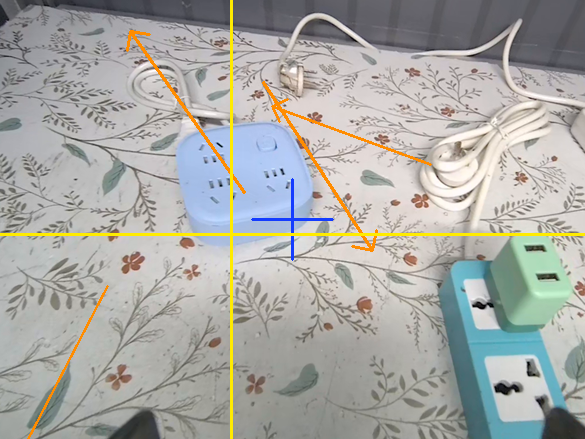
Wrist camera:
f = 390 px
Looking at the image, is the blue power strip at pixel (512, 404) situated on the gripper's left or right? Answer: Right, judging by the image.
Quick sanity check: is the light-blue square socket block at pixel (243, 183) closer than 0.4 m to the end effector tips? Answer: yes
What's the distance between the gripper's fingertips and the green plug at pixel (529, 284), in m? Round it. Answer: 0.15 m in a straight line.
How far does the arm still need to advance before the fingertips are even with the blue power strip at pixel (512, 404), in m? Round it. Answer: Looks like 0.09 m.
